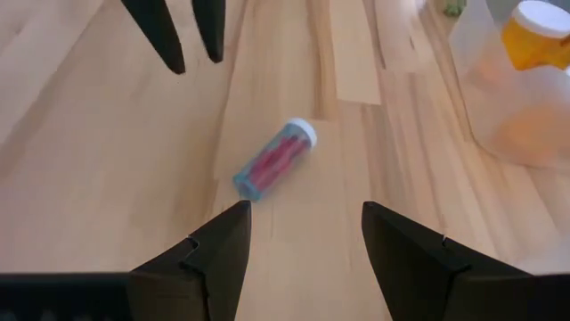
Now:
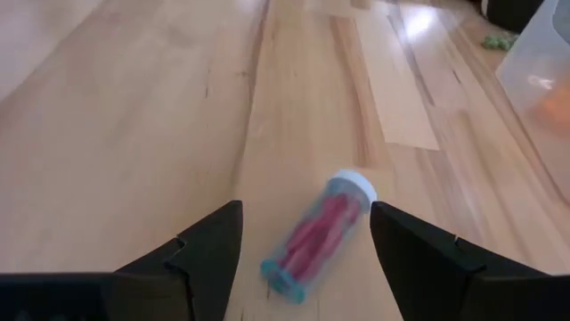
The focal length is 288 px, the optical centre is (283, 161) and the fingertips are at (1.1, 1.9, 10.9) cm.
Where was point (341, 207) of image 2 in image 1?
[291, 143]
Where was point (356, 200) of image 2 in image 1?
[301, 139]
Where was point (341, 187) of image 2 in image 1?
[293, 130]
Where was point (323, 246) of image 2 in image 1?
[275, 168]
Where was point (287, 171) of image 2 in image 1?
[257, 120]
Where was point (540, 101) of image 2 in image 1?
[476, 62]
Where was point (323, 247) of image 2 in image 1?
[275, 168]
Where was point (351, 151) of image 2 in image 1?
[308, 104]
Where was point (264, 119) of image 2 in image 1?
[242, 83]
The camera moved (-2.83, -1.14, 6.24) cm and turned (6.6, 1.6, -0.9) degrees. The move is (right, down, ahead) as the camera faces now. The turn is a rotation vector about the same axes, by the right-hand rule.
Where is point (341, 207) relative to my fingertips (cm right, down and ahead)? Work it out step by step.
Same point in image 1: (291, 143)
Lens distortion: small
Without the rotation = (291, 143) rotated by (-6.6, -1.6, 0.9) degrees = (283, 176)
Disparity in x = 283 − 341 = -58 px
Pixels from centre = 283 − 283 = 0 px
Depth = (focal length × move right − pixels from centre × move ahead) / disparity = (288 × (-2.83) − 0 × 6.24) / (-58) = (-815.04 − 0) / (-58) = -815.04 / (-58) = 14.1 cm
Right of the camera = (x − centre x) × depth / focal length = (341 − 283) × 14.1 / 288 = 2.8 cm
Down from the camera = (y − centre y) × depth / focal length = (207 − 161) × 14.1 / 288 = 2.3 cm
Offset = (right, down, depth) − fingertips = (2.8, 2.3, 14.1) − (1.1, 1.9, 10.9) = (1.7, 0.4, 3.2) cm
Would the fingertips close on that exact spot? no
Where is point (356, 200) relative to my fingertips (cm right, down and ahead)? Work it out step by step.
Same point in image 1: (301, 139)
Lens distortion: small
Without the rotation = (301, 139) rotated by (-6.6, -1.6, 0.9) degrees = (293, 172)
Disparity in x = 293 − 356 = -63 px
Pixels from centre = 293 − 283 = 10 px
Depth = (focal length × move right − pixels from centre × move ahead) / disparity = (288 × (-2.83) − 10 × 6.24) / (-63) = (-815.04 − 62.4) / (-63) = -877.44 / (-63) = 13.9 cm
Right of the camera = (x − centre x) × depth / focal length = (356 − 283) × 13.9 / 288 = 3.5 cm
Down from the camera = (y − centre y) × depth / focal length = (200 − 161) × 13.9 / 288 = 1.9 cm
Offset = (right, down, depth) − fingertips = (3.5, 1.9, 13.9) − (1.1, 1.9, 10.9) = (2.4, 0.0, 3.0) cm
Would the fingertips close on that exact spot? no
